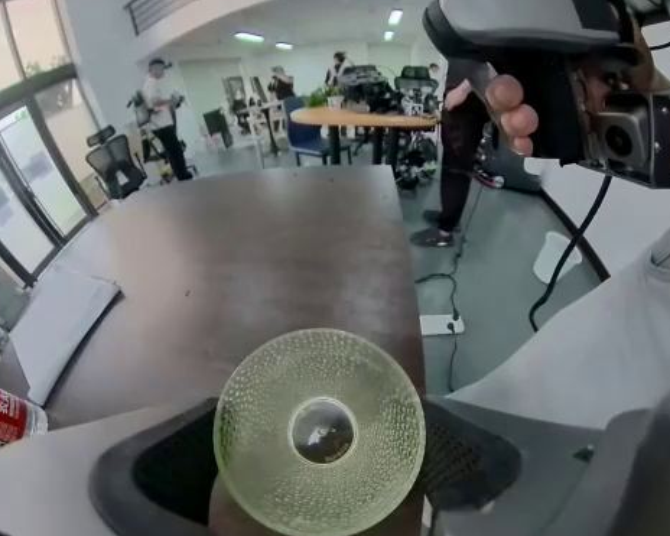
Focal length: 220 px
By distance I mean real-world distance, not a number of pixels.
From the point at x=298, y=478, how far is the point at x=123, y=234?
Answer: 562 mm
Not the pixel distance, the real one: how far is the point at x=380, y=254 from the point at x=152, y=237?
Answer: 405 mm
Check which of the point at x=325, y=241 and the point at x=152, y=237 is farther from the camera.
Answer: the point at x=152, y=237
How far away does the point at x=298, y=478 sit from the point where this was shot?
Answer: 72 mm
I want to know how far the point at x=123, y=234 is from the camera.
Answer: 358 mm
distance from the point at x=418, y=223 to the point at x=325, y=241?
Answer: 1530 mm
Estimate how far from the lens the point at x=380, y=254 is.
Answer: 267 mm
